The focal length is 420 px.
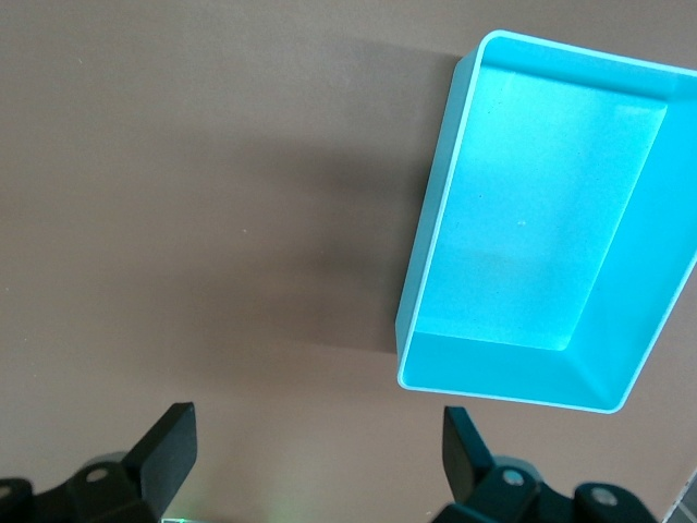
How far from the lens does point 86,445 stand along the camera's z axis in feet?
1.823

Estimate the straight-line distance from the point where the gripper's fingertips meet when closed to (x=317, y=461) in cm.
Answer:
46.6

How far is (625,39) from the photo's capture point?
15.58 inches

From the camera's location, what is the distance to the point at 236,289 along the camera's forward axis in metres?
0.478

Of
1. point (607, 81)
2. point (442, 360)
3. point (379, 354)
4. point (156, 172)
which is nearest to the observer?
point (607, 81)

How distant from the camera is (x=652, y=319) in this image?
1.309 ft

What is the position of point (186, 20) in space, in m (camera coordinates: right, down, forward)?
(-0.150, -0.221, 0.380)

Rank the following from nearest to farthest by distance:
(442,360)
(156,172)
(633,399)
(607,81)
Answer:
(607,81) < (156,172) < (442,360) < (633,399)

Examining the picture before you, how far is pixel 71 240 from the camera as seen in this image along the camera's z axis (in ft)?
1.482

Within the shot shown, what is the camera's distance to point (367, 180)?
1.434ft

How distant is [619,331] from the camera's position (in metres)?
0.437

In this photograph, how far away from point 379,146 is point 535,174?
0.167 meters

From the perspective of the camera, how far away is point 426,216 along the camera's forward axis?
413mm

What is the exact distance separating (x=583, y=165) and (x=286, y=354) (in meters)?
0.392

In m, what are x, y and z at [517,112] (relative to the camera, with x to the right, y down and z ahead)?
(0.165, -0.149, 0.416)

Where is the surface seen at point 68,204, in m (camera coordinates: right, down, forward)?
(-0.297, -0.062, 0.437)

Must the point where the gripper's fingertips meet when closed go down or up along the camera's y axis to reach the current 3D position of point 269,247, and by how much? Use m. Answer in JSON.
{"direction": "up", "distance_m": 0.076}

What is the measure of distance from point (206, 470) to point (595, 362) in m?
0.515

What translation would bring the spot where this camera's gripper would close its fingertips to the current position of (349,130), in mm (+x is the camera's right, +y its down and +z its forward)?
(9, -192, 255)

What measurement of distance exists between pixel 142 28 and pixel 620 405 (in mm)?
589

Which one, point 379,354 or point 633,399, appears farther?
point 633,399

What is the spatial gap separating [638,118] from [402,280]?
29.1 centimetres

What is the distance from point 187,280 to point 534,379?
1.304 ft

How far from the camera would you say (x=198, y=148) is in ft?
1.382

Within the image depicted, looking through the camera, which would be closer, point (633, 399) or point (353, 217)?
point (353, 217)

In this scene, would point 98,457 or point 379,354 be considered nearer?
point 379,354

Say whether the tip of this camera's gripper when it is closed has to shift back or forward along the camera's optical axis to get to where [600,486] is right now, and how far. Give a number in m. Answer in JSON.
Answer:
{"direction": "back", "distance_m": 0.065}
